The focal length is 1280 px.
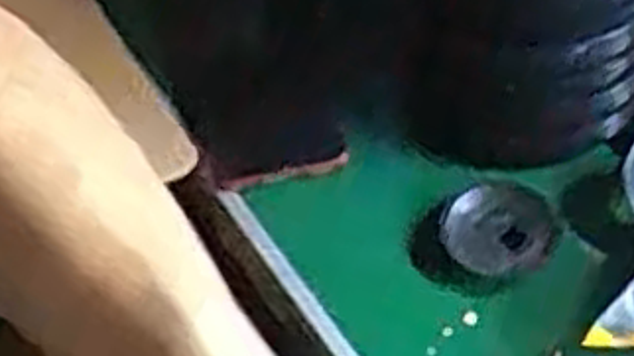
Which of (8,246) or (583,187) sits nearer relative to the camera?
(8,246)

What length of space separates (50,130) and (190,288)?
0.07 m

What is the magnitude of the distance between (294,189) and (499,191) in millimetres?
118

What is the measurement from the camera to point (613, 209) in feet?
2.19

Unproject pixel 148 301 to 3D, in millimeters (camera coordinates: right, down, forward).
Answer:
(-47, 35, 369)

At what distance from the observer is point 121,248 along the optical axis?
379 millimetres

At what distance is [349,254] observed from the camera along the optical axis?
0.70m

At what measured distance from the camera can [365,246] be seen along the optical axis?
27.53 inches

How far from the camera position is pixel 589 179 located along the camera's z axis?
0.68 m

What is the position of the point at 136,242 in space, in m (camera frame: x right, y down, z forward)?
(-0.052, 0.019, 0.380)

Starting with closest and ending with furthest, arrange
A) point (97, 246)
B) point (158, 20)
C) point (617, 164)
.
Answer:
point (97, 246) → point (617, 164) → point (158, 20)

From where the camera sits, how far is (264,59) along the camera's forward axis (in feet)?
2.95

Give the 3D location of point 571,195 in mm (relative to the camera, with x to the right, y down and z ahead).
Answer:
(136, 10, 676)

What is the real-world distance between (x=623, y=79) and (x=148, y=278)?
1.259 ft

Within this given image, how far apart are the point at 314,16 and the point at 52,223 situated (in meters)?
0.48

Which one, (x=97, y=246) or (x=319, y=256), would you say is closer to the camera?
(x=97, y=246)

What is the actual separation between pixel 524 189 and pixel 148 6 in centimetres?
34.5

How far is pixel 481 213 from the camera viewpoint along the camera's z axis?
66.5 centimetres

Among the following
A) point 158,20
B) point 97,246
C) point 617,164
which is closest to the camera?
point 97,246

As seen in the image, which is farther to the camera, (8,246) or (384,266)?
(384,266)

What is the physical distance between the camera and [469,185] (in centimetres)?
67.8

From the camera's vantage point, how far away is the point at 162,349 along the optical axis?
366 mm
